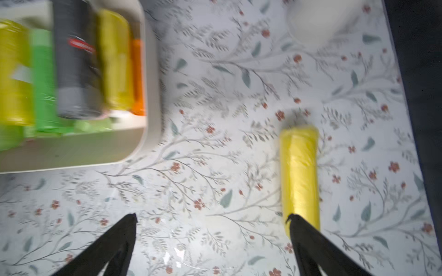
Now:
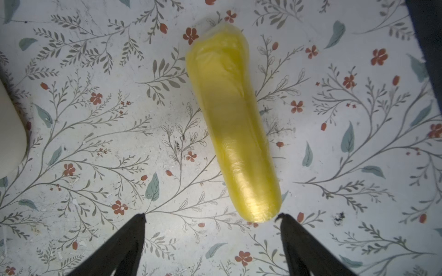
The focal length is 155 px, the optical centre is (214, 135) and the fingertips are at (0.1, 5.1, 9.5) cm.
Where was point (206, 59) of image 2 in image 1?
[298, 139]
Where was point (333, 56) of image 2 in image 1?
[364, 156]
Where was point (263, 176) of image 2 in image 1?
[313, 217]
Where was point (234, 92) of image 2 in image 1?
[308, 161]
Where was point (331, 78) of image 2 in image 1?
[361, 169]
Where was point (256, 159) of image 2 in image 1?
[312, 204]
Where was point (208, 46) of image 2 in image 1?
[300, 133]
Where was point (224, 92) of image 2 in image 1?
[302, 159]
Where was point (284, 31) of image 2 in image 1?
[337, 132]
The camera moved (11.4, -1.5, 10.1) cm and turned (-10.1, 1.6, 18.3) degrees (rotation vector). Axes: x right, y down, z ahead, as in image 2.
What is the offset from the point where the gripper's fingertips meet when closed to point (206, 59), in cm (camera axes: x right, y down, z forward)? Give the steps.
Same point in image 1: (298, 139)
Lens distortion: small
Corrected for the turn = (298, 139) rotated by (10.1, -1.6, -18.3) degrees = (287, 86)
Shift in x = 287 - 206 = 81 px
Pixels from centre = 287 - 214 = 73 px
Depth = (focal length · move right - pixels from centre · move ahead) / shift = (155 · 11.4 - 73 · 10.1) / 81 = (1767 - 737.3) / 81 = 1029.7 / 81 = 12.7 cm
Right of the camera ≈ -0.6 cm
Down from the camera ≈ -5.8 cm
Offset = (right, down, depth) - fingertips = (-0.6, -5.8, 12.7) - (0.1, 5.1, 9.5) = (-0.7, -10.9, 3.2) cm
Would closing now pinch that exact spot? no
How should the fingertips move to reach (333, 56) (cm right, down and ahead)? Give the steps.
Same point in image 1: (364, 156)
Lens distortion: small, but non-square pixels can throw off triangulation
Depth by eye ≈ 16.6 cm
Right of the camera ≈ 12.8 cm
Down from the camera ≈ -7.9 cm
Offset = (right, down, depth) - fingertips = (12.8, -7.9, 16.6) - (0.1, 5.1, 9.5) = (12.7, -13.0, 7.1) cm
Would closing now pinch that exact spot? no
